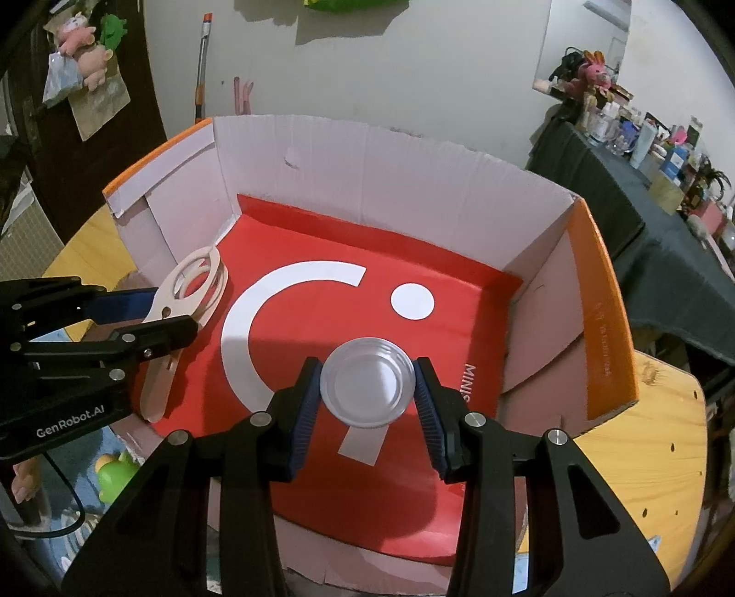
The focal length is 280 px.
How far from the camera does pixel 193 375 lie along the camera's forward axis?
15.7 centimetres

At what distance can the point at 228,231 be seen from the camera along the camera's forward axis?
0.24m

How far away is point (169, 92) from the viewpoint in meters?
0.90

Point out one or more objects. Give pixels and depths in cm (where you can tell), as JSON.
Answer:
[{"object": "cardboard box", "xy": [391, 155], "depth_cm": 16.5}, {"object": "green toy", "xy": [114, 472]}, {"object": "clear round lid", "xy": [367, 385]}, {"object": "round wooden table", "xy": [643, 458]}]

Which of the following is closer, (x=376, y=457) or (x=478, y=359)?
(x=376, y=457)

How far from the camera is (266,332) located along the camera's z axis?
183mm

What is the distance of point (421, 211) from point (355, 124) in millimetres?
74

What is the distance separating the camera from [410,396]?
108 millimetres

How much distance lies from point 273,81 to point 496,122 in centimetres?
84.6

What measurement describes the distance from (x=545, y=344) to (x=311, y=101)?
3.633ft

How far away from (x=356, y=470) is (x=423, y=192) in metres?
0.17

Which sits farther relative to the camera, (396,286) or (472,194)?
(396,286)

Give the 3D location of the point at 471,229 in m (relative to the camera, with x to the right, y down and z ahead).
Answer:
(0.073, -0.043, 0.181)

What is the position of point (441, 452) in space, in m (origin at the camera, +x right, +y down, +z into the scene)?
(0.021, 0.044, 0.068)

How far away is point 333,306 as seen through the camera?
0.660ft

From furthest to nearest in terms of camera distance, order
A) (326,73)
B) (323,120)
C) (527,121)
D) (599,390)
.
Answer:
1. (326,73)
2. (527,121)
3. (323,120)
4. (599,390)

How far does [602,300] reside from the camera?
8.8 cm

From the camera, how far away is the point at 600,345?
0.08 metres
